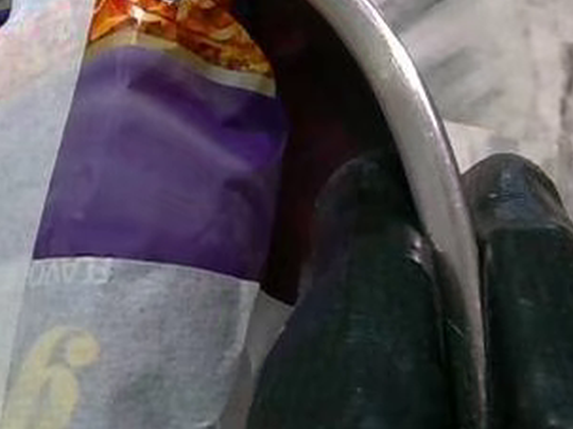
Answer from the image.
Please tell me whether the point at (441,222) or the point at (150,51) is farther from the camera. Answer: the point at (150,51)
Estimate how far from the lens the point at (55,67) is. Answer: 119 millimeters
Guess how far the point at (174,223) is from the lens. Answer: 109 millimeters
What's the distance to the point at (61,388) from the camera position? Answer: 101 millimeters
What distance separates the point at (52,371) from the camera? Answer: 102 millimeters
How far does the camera sit from the point at (188,176)? Answer: 112 millimeters
